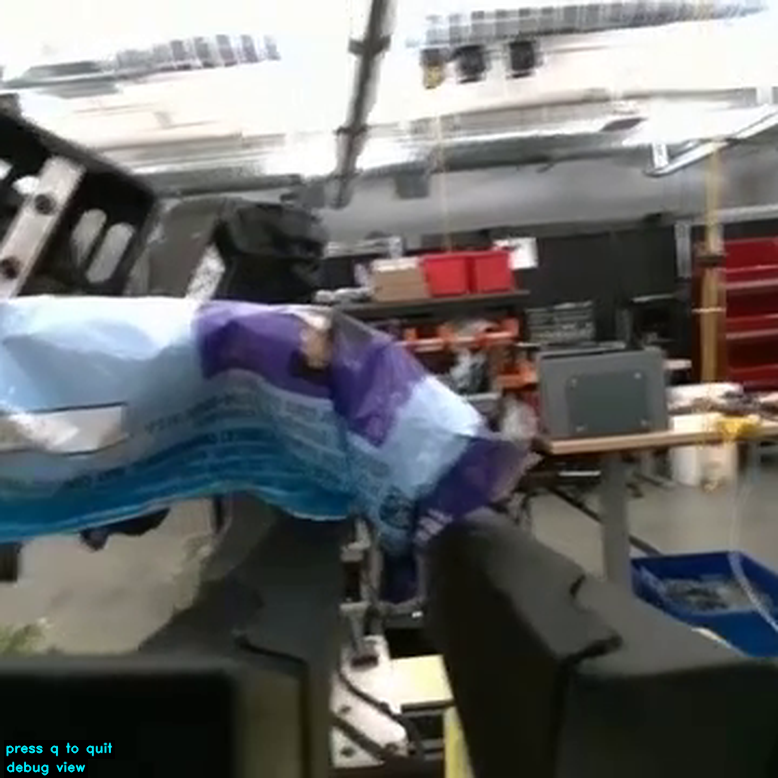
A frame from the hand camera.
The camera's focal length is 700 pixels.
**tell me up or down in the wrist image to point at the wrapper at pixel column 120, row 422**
up

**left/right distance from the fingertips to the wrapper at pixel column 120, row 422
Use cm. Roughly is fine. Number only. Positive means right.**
-4

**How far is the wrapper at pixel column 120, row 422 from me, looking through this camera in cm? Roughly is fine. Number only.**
10

